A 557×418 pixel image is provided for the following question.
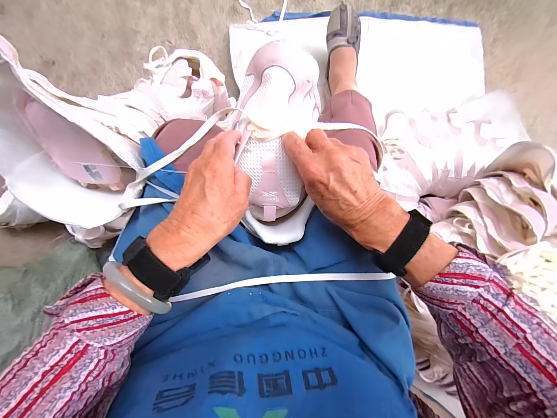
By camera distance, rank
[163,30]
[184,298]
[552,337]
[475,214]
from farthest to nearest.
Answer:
[163,30], [475,214], [184,298], [552,337]

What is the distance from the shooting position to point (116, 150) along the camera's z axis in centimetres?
27.1

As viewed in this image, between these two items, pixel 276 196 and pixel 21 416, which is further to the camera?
pixel 276 196

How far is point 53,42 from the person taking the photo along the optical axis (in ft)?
2.225

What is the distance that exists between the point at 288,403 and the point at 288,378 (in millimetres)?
19

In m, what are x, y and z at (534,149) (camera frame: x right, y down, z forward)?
(0.518, -0.120, 0.499)

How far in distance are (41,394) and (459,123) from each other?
0.870m

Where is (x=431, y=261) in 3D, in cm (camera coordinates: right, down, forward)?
(13.6, 4.6, 21.8)

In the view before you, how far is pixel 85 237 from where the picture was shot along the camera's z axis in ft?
1.862

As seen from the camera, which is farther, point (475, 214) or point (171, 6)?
point (171, 6)

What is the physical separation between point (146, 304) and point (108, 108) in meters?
0.294

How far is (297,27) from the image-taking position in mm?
699

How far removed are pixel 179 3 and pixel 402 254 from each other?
2.907ft

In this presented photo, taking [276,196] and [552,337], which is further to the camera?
[276,196]

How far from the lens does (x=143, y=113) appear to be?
380 millimetres

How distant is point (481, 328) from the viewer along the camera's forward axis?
202mm

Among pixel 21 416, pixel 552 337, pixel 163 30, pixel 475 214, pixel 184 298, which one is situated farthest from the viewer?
pixel 163 30

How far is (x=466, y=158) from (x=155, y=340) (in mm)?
728

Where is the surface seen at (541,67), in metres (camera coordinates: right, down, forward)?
(0.856, -0.462, 0.803)

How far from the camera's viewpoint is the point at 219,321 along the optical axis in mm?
286

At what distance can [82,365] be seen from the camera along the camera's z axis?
0.578 ft

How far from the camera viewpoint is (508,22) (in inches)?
31.13

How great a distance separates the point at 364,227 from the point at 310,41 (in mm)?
645
